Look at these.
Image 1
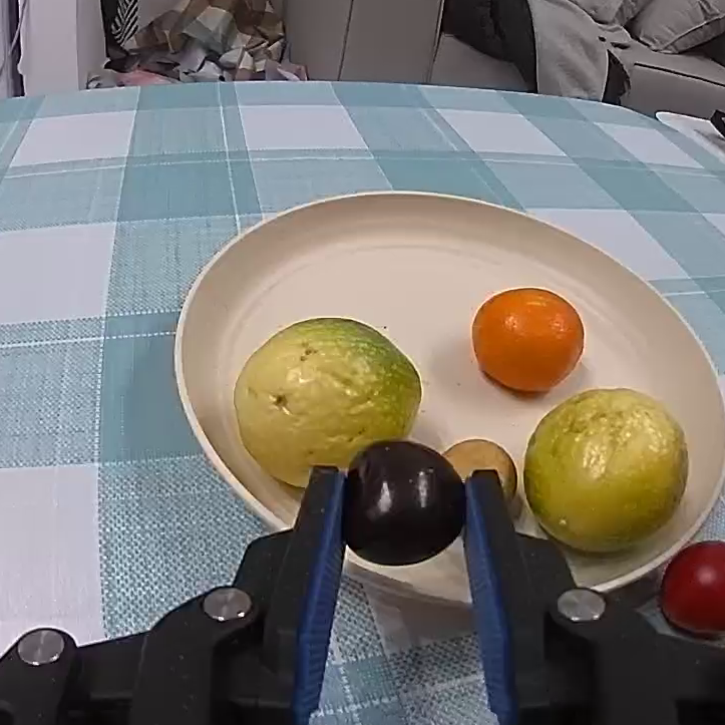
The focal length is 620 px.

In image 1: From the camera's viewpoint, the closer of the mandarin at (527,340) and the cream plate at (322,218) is the mandarin.
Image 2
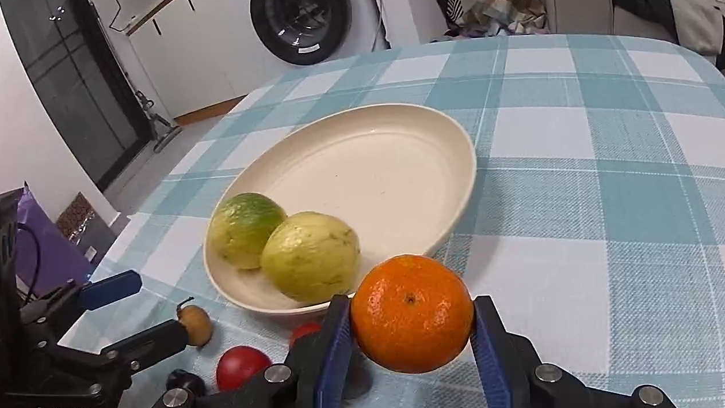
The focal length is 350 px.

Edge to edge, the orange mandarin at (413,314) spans 4 cm.
